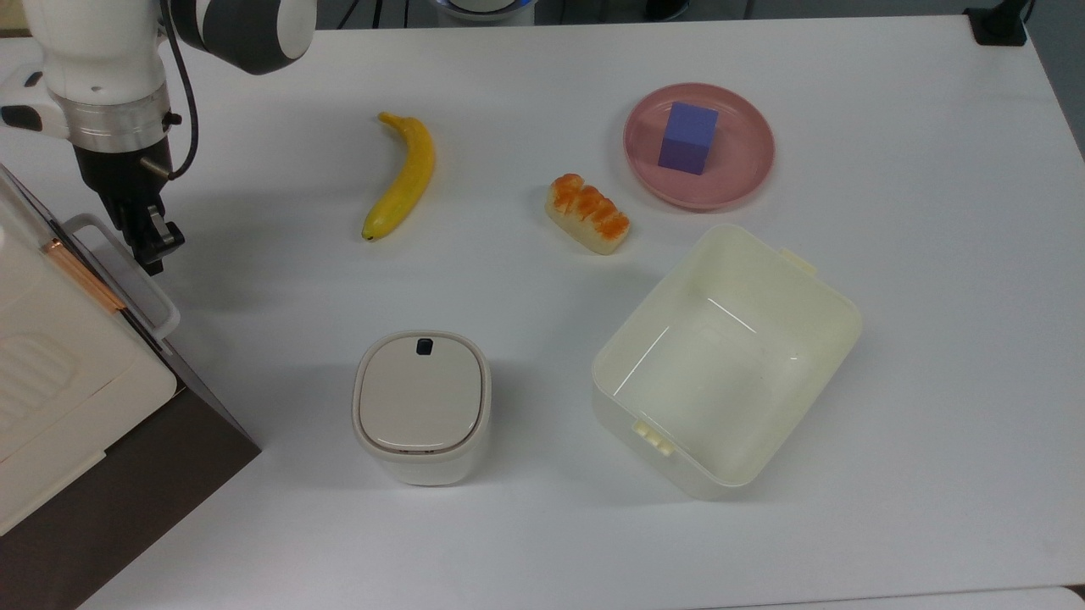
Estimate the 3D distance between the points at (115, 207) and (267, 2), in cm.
26.3
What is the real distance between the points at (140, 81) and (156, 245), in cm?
15.5
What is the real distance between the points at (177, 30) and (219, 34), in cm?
4.5
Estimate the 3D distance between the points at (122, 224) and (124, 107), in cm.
15.8
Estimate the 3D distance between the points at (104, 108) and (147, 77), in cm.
4.1
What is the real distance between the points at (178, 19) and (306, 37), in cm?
9.7
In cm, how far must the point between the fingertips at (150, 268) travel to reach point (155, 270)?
1.6
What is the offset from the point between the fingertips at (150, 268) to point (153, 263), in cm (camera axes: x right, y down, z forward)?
1.4, -0.5, -2.1
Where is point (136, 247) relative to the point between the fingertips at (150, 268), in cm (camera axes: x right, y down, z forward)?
1.1, -1.8, -4.6
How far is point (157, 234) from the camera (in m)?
0.690
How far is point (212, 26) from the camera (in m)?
0.592
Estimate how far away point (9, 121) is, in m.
0.603
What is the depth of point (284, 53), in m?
0.616
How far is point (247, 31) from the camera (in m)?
0.587
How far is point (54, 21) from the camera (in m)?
0.530
